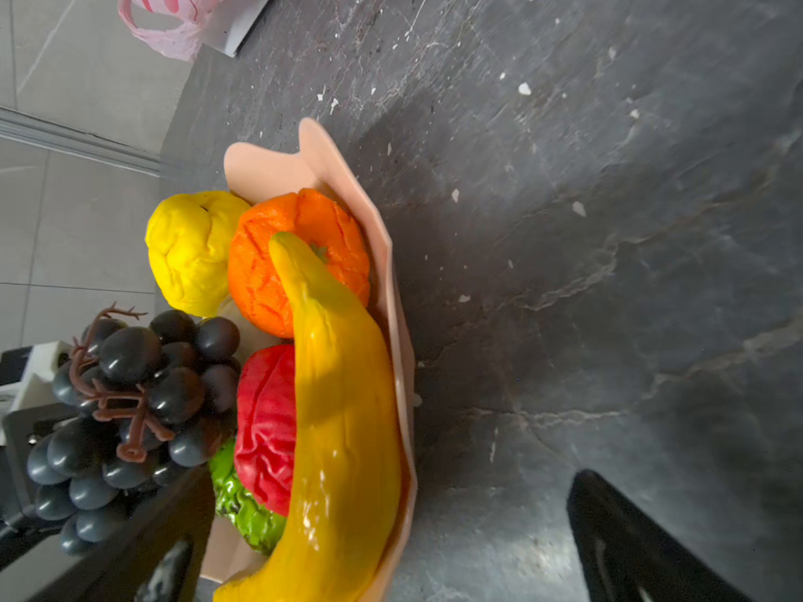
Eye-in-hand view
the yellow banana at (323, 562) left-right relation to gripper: left
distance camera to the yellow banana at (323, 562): 10 cm
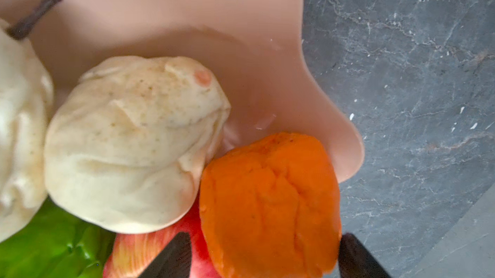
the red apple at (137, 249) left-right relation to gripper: left
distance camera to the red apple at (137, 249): 10 cm
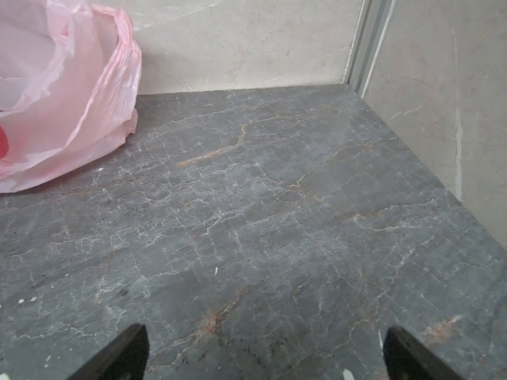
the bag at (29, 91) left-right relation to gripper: left
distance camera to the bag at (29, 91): 20 cm
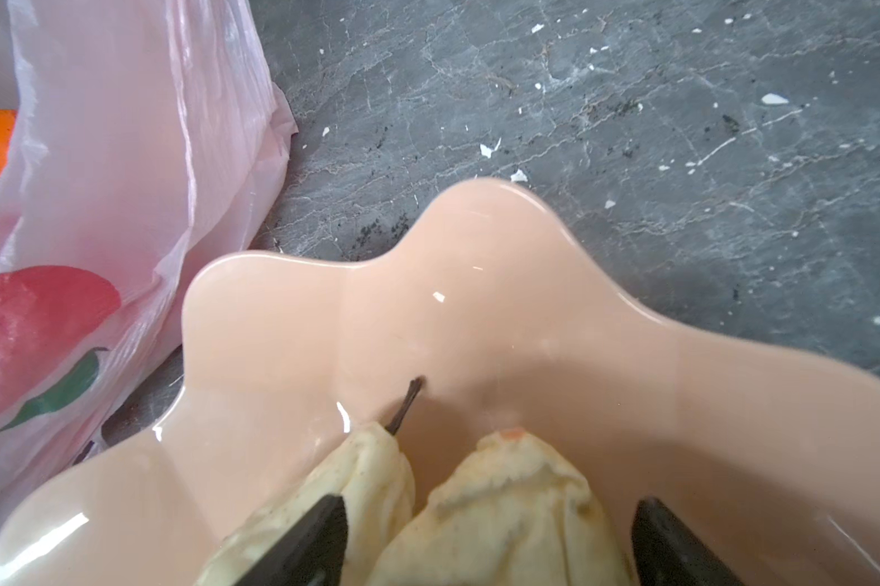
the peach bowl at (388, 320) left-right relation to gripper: left
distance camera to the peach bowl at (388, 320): 13 cm
